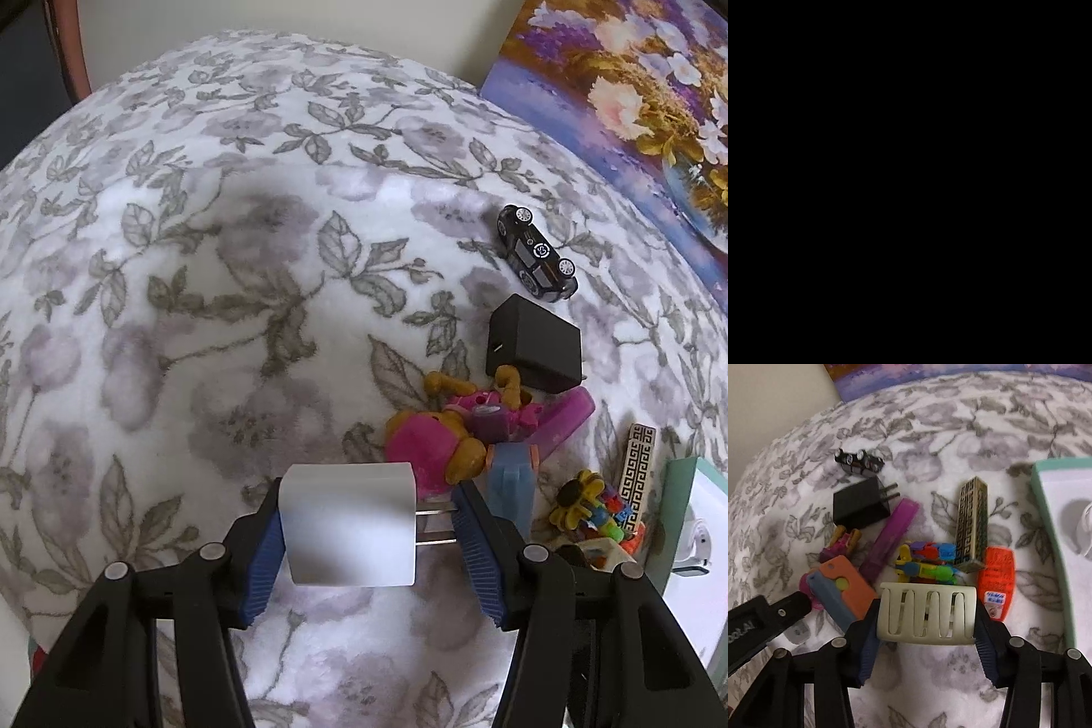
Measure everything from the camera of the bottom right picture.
[request] nearer the camera? the patterned block at (973, 527) or the black charger at (861, 504)
[reply] It looks like the patterned block is nearer.
[request] Calculate the distance from the patterned block at (973, 527) to the teal-rimmed tray at (1047, 519). [cm]
[reply] About 6.0 cm.
[request] Tell me the distance from the viewpoint to the purple bar at (890, 539). [cm]
[reply] The purple bar at (890, 539) sits about 17.7 cm away.
[request] Please tell me how long the cream hair clip at (926, 613) is. [cm]
[reply] 4.9 cm end to end.
[request] Is the toy car at (859, 459) farther from the camera than the teal-rimmed tray at (1047, 519), or is it the other way around?
[reply] The toy car.
[request] Compute the depth of the cream hair clip at (926, 613) in camera coordinates. [cm]
[reply] That's 10.1 cm.
